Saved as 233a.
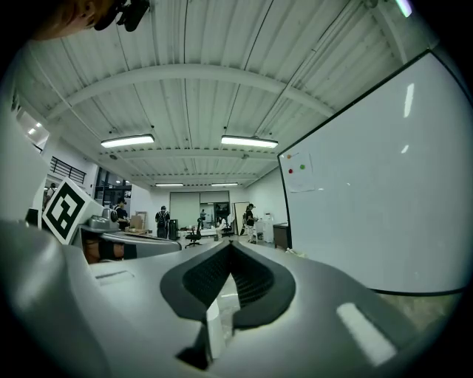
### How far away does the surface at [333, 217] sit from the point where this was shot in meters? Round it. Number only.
0.5

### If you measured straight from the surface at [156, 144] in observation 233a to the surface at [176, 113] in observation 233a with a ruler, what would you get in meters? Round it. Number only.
1.1

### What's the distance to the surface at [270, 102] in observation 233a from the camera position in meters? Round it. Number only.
1.6

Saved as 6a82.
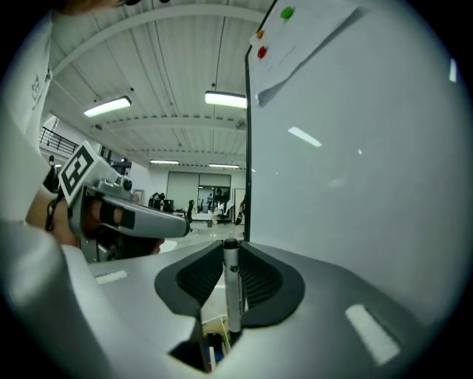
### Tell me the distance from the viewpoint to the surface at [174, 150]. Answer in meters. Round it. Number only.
3.7

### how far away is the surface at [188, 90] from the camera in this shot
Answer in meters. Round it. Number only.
1.4

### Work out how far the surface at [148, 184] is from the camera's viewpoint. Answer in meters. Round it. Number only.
4.3

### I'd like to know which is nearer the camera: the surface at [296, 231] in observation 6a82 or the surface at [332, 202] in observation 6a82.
surface at [332, 202] in observation 6a82

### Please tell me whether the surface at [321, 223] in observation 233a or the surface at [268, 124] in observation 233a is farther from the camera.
surface at [268, 124] in observation 233a

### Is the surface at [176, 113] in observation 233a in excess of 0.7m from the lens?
yes

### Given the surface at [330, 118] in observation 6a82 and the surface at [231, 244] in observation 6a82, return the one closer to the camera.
surface at [330, 118] in observation 6a82

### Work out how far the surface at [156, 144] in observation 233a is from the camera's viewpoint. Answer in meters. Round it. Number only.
2.3

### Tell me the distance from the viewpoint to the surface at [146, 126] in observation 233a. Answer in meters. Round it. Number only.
1.7

